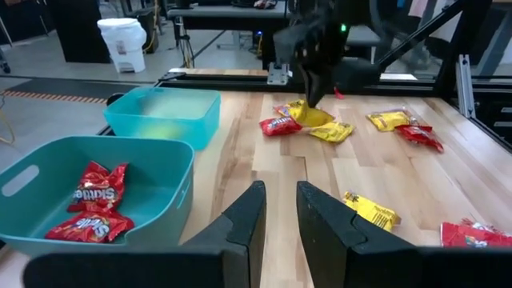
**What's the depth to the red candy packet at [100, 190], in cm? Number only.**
33

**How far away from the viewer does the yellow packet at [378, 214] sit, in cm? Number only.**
31

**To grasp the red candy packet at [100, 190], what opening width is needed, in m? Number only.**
0.06

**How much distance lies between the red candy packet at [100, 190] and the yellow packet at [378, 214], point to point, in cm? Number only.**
35

